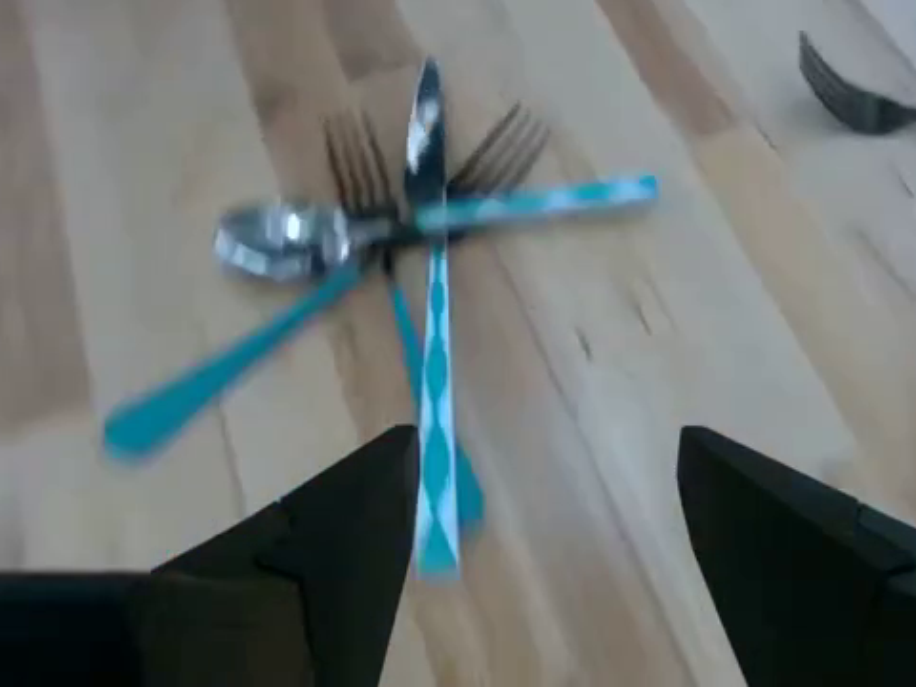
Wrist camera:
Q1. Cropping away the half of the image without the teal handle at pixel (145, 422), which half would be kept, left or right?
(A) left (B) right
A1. (A) left

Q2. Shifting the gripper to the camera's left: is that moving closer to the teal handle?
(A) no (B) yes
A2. (B) yes

